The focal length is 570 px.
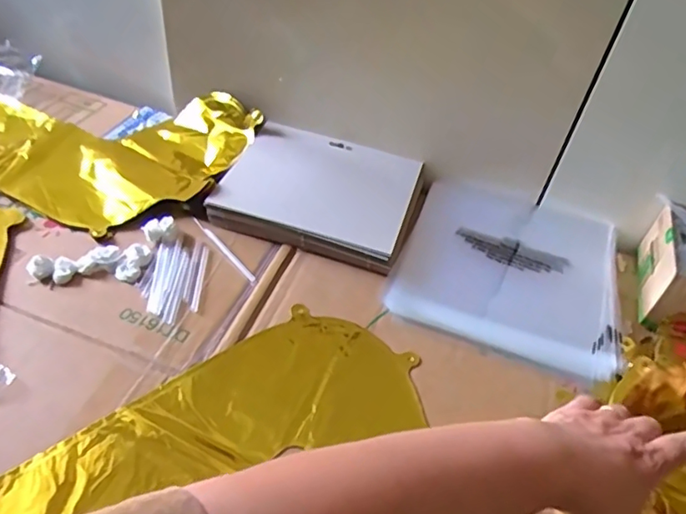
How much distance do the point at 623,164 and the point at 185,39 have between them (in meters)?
0.563

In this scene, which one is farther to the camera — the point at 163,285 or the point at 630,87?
the point at 630,87

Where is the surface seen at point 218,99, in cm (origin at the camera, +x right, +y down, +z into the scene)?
(-15.4, -19.4, 69.6)

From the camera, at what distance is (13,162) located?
0.619m

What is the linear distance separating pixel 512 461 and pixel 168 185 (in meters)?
0.448

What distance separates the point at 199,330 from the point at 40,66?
1.656 ft

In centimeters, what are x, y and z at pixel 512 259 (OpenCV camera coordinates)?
(17.7, 0.3, 59.1)

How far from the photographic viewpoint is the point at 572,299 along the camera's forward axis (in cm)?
55.7

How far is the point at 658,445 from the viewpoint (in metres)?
0.379

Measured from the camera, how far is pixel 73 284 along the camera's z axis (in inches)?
20.37

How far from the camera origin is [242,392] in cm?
44.5

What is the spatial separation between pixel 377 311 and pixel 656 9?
17.89 inches

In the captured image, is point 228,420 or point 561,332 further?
point 561,332

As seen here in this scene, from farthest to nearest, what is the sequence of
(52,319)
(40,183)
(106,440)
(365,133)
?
(365,133) > (40,183) > (52,319) > (106,440)

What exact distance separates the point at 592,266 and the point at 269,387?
36.7 centimetres

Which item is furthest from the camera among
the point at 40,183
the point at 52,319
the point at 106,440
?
the point at 40,183

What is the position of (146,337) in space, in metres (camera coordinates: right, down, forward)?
(-0.168, 0.069, 0.483)

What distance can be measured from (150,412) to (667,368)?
39.4 cm

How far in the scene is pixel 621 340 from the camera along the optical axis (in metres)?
0.524

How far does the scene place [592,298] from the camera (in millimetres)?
557

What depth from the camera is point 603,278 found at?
58.4 cm

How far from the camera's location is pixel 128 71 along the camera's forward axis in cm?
93.9

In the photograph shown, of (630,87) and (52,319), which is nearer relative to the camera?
(52,319)
